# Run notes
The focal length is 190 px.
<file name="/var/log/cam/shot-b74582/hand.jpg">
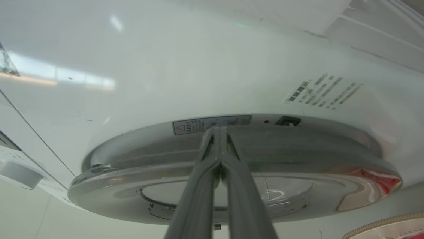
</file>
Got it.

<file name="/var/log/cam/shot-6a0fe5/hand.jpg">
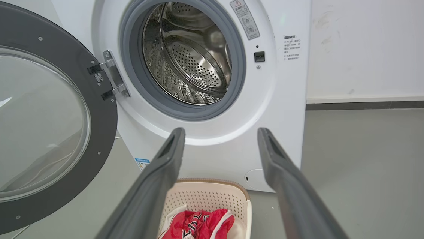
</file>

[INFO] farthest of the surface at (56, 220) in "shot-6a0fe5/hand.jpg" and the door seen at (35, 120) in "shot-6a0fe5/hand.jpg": The surface at (56, 220) in "shot-6a0fe5/hand.jpg"
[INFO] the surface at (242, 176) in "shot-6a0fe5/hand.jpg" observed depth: 61.6 centimetres
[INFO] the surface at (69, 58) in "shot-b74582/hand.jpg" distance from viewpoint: 11.4 centimetres
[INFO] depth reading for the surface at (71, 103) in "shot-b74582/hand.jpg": 14.4 centimetres
